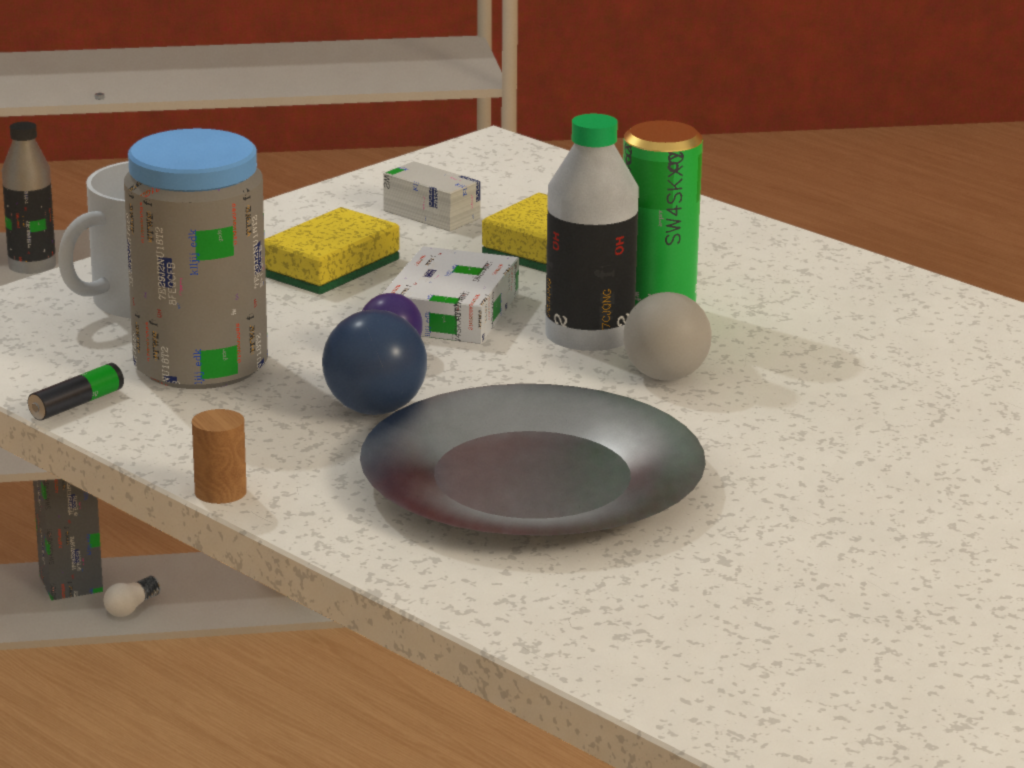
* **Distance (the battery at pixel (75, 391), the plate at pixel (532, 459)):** 30cm
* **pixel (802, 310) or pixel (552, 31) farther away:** pixel (552, 31)
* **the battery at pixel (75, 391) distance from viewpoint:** 174cm
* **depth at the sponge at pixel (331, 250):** 193cm
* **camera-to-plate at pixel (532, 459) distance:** 168cm
